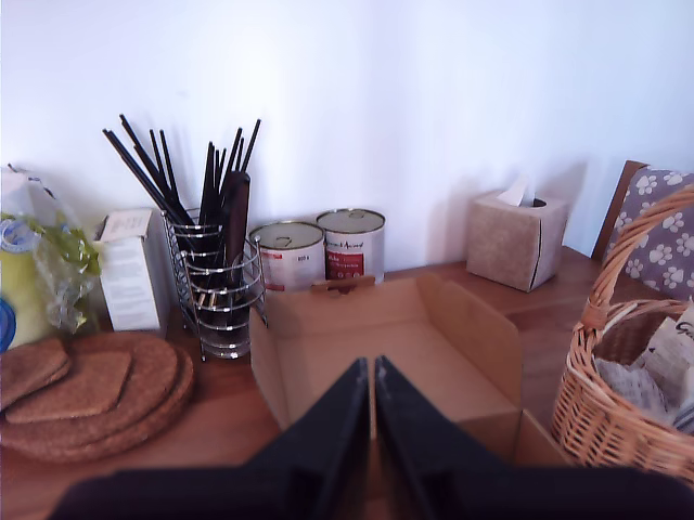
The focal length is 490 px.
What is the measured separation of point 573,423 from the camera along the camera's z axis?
0.375 metres

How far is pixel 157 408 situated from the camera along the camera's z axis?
48.2cm

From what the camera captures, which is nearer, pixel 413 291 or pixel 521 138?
pixel 413 291

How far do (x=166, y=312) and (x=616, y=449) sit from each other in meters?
0.542

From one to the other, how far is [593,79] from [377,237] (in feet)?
1.489

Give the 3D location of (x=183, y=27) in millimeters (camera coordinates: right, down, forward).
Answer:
(-199, -278, 574)

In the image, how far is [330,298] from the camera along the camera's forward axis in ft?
1.948

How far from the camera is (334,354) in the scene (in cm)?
50.8

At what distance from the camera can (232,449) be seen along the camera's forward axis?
0.460 m

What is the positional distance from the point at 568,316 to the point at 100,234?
60.1cm

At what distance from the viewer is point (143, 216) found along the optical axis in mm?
609

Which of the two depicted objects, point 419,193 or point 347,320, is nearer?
point 347,320

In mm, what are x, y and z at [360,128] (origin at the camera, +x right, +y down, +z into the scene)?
(9, -196, 698)

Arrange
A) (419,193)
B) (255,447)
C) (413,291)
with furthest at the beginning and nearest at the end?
(419,193), (413,291), (255,447)

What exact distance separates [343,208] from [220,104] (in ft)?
0.737

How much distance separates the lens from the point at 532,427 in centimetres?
38.5

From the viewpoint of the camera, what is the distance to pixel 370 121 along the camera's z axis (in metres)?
0.699

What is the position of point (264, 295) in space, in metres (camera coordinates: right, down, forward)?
(-0.110, 0.035, 0.595)

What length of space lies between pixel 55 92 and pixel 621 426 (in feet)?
2.103

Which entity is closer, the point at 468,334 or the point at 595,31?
the point at 468,334

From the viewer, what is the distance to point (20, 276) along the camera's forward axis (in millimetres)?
524

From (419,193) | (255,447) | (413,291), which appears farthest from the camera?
(419,193)

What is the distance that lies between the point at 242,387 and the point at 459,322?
0.810 feet
